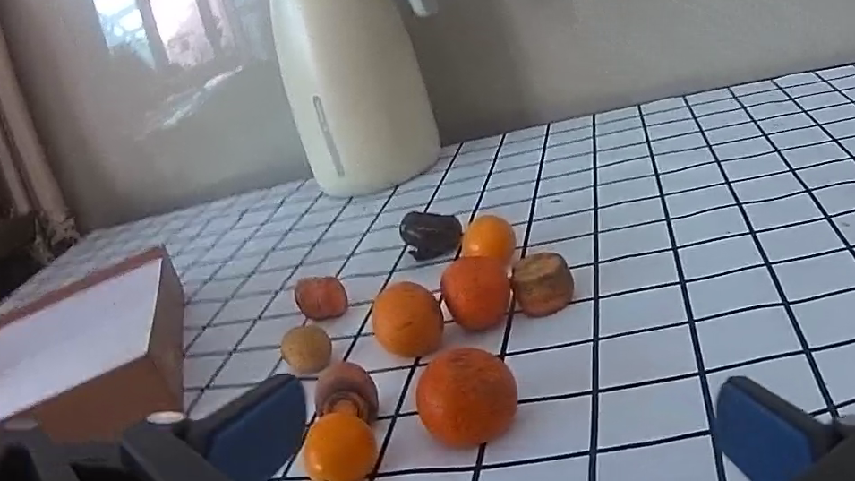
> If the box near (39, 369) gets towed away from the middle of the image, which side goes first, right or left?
left
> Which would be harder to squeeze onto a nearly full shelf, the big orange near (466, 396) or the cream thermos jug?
the cream thermos jug
